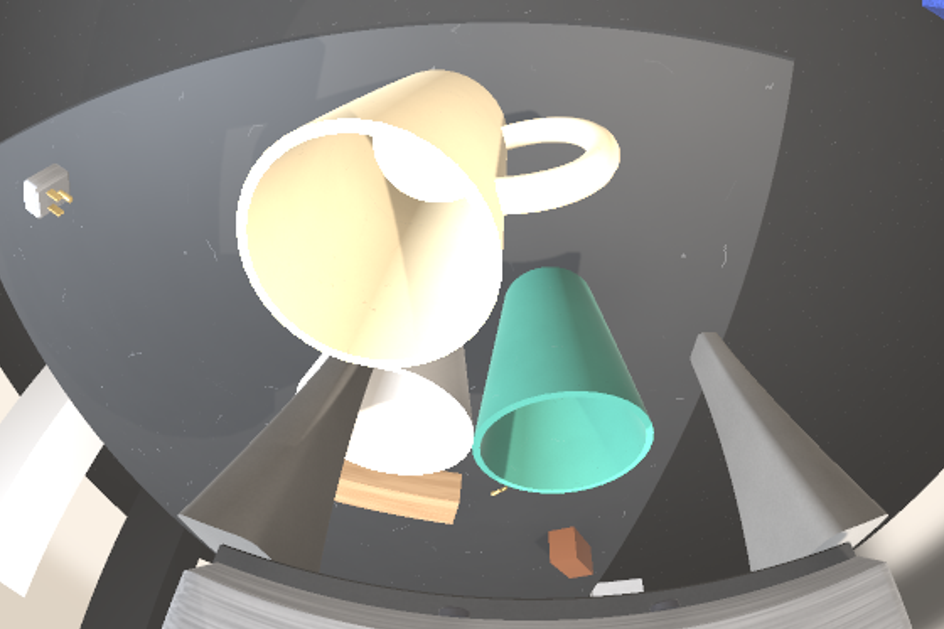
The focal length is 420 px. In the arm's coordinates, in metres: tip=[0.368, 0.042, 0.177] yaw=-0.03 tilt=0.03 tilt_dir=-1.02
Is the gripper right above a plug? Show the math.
Plug: at (48, 191)
Where the gripper would land: (530, 224)
Offset right in the picture ≈ -0.338 m
Offset up in the picture ≈ 0.041 m
Picture right, in the arm's axes = (cos(yaw), sin(yaw)) = (cos(-0.03), sin(-0.03)) = (1.000, -0.030)
Picture up, in the arm's axes = (-sin(yaw), cos(yaw)) = (0.030, 1.000)
Move = offset right · picture right + offset up · picture up = -0.338 · (1.000, -0.030) + 0.041 · (0.030, 1.000) = (-0.337, 0.051) m
Goal = tip + move = (0.368, 0.042) + (-0.337, 0.051) = (0.031, 0.093) m
Length of the move = √((-0.337)² + 0.051²) = 0.341 m
Lined up (within 0.02 m)? 0.341 ≥ 0.02, so no
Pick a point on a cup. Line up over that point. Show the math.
Cup: at (550, 365)
Where the gripper would land: (530, 224)
Offset right in the picture ≈ 0.005 m
Offset up in the picture ≈ -0.017 m
Picture right, in the arm's axes = (cos(yaw), sin(yaw)) = (cos(-0.03), sin(-0.03)) = (1.000, -0.030)
Picture up, in the arm's axes = (-sin(yaw), cos(yaw)) = (0.030, 1.000)
Move = offset right · picture right + offset up · picture up = 0.005 · (1.000, -0.030) + (-0.017) · (0.030, 1.000) = (0.004, -0.017) m
Goal = tip + move = (0.368, 0.042) + (0.004, -0.017) = (0.372, 0.025) m
Length of the move = √(0.004² + (-0.017)²) = 0.017 m
Lined up already (within 0.02 m)? 0.017 < 0.02, so yes
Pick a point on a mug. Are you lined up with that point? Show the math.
Mug: at (396, 220)
Where the gripper would land: (530, 224)
Offset right in the picture ≈ -0.059 m
Offset up in the picture ≈ 0.015 m
Picture right, in the arm's axes = (cos(yaw), sin(yaw)) = (cos(-0.03), sin(-0.03)) = (1.000, -0.030)
Picture up, in the arm's axes = (-sin(yaw), cos(yaw)) = (0.030, 1.000)
Move = offset right · picture right + offset up · picture up = -0.059 · (1.000, -0.030) + 0.015 · (0.030, 1.000) = (-0.059, 0.017) m
Goal = tip + move = (0.368, 0.042) + (-0.059, 0.017) = (0.309, 0.059) m
Length of the move = √((-0.059)² + 0.017²) = 0.061 m
Lined up (within 0.02 m)? 0.061 ≥ 0.02, so no
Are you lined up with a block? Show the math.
Block: at (402, 493)
Where the gripper would land: (530, 224)
Offset right in the picture ≈ -0.092 m
Offset up in the picture ≈ -0.228 m
Picture right, in the arm's axes = (cos(yaw), sin(yaw)) = (cos(-0.03), sin(-0.03)) = (1.000, -0.030)
Picture up, in the arm's axes = (-sin(yaw), cos(yaw)) = (0.030, 1.000)
Move = offset right · picture right + offset up · picture up = -0.092 · (1.000, -0.030) + (-0.228) · (0.030, 1.000) = (-0.099, -0.225) m
Goal = tip + move = (0.368, 0.042) + (-0.099, -0.225) = (0.269, -0.183) m
Length of the move = √((-0.099)² + (-0.225)²) = 0.246 m
Lined up (within 0.02 m)? 0.246 ≥ 0.02, so no
